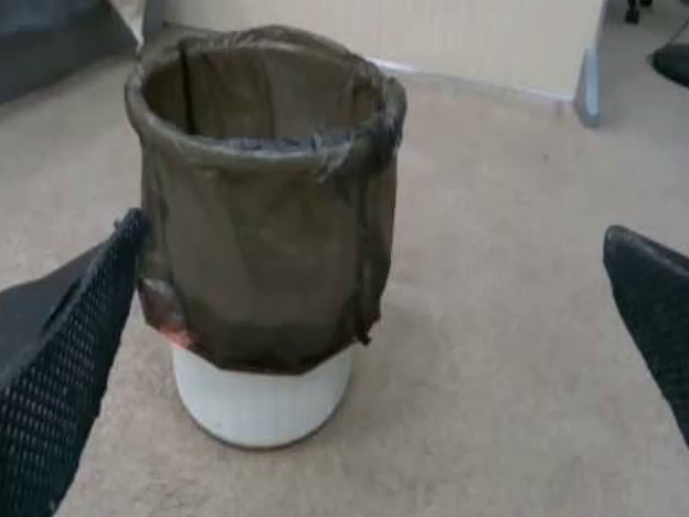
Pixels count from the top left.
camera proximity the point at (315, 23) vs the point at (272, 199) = the point at (272, 199)
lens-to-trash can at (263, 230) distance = 40.7 centimetres
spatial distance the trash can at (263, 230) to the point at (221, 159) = 5.3 centimetres
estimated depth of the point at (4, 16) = 99.0 centimetres
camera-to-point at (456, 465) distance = 52.1 centimetres
